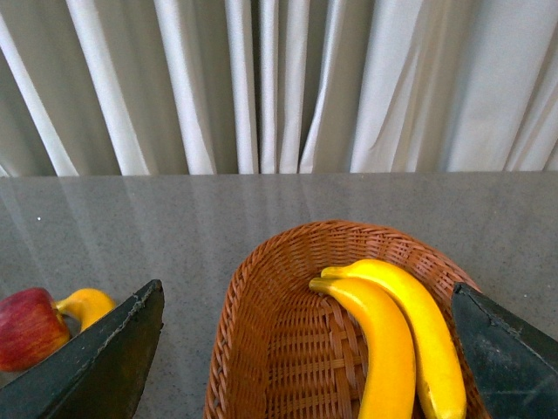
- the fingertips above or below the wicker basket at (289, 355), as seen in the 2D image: Above.
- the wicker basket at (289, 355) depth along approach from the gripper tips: 14.1 cm.
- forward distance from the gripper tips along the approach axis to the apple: 14.0 cm.
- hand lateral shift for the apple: Left 23.0 cm.
